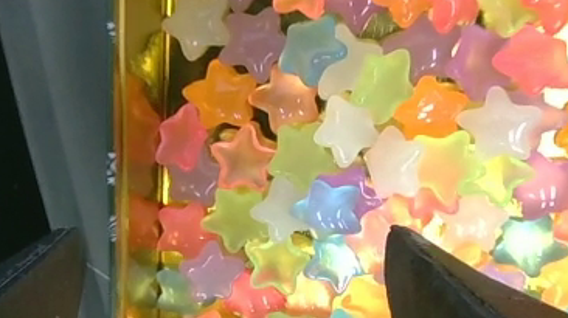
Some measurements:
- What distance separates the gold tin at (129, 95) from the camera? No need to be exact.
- 17 cm
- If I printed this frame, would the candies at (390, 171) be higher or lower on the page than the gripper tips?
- Higher
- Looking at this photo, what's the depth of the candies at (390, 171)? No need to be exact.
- 18 cm
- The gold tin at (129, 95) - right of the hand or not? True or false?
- False
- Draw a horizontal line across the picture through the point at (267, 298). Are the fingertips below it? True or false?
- False
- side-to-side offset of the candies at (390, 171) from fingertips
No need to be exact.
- Right: 5 cm
